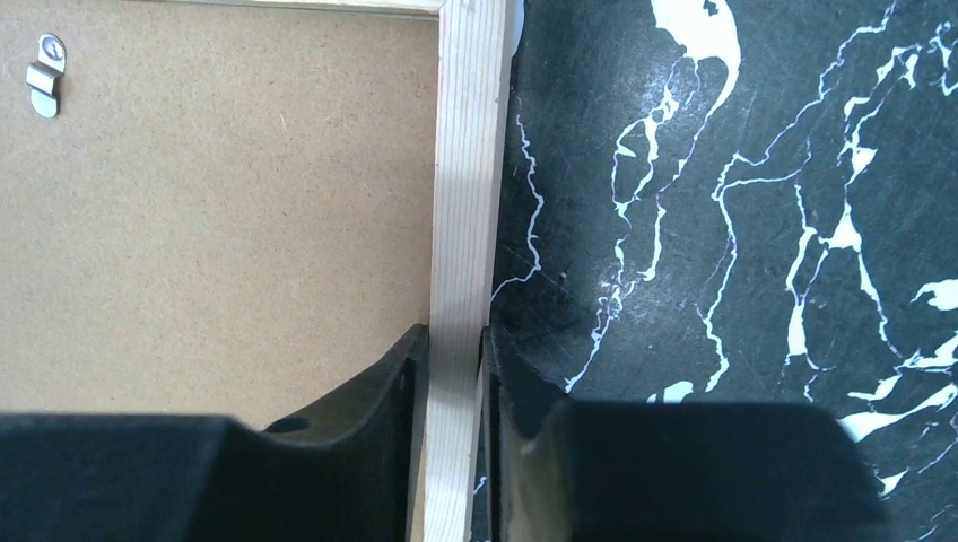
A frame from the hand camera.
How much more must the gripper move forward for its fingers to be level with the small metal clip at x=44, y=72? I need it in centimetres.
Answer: 5.2 centimetres
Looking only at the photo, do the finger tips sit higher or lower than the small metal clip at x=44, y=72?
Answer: lower
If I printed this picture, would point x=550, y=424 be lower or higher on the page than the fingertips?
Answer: lower
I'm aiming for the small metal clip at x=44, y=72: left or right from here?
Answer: left
